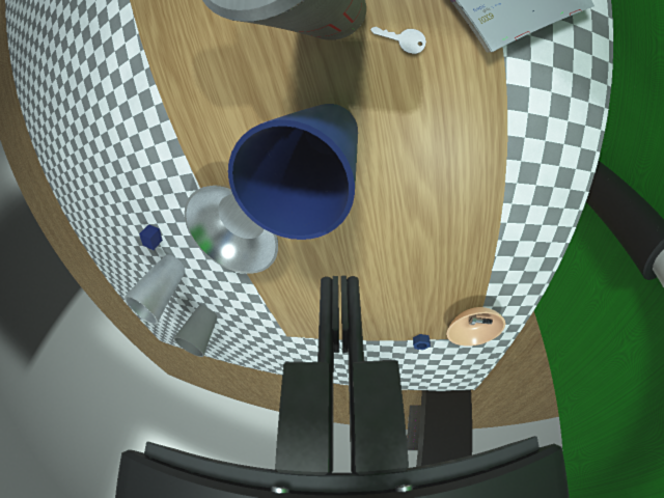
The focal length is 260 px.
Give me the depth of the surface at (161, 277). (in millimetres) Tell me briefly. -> The z-distance from the camera to the surface at (161, 277) is 345 millimetres.
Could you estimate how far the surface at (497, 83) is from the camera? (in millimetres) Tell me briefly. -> Along the camera's viewing axis, the surface at (497, 83) is 153 millimetres out.
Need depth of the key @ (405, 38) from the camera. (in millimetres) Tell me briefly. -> The camera is separated from the key @ (405, 38) by 148 millimetres.
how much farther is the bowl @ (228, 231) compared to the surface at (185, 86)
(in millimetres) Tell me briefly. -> Relative to the camera, the bowl @ (228, 231) is deeper than the surface at (185, 86) by 109 millimetres.
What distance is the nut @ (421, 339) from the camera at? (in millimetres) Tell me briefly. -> Seen from the camera, the nut @ (421, 339) lies at a depth of 370 millimetres.
